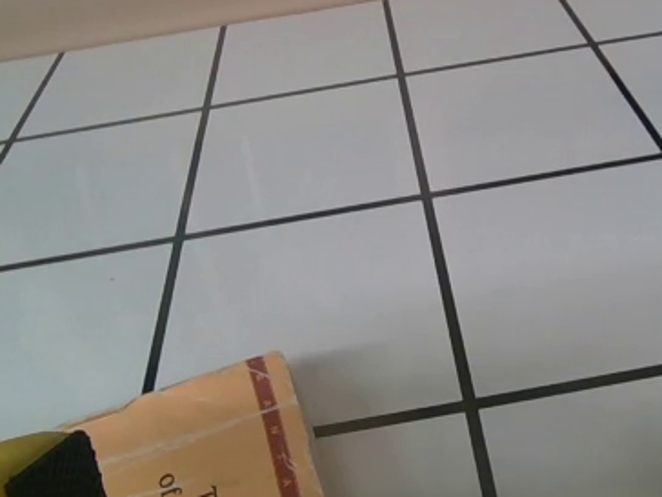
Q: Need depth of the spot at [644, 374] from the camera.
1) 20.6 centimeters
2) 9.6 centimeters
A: 1
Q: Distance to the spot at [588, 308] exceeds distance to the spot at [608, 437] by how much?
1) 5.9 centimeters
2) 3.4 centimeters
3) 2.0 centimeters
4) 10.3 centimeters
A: 2
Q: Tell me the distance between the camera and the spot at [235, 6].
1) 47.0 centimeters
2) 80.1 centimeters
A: 1
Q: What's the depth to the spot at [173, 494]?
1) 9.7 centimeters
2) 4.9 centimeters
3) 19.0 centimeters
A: 3
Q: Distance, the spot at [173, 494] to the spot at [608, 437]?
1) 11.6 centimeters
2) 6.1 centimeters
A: 1
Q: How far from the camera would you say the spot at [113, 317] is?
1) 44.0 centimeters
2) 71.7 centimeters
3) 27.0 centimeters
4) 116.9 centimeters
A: 3
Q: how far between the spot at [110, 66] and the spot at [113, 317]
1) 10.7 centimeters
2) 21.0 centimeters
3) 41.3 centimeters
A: 2
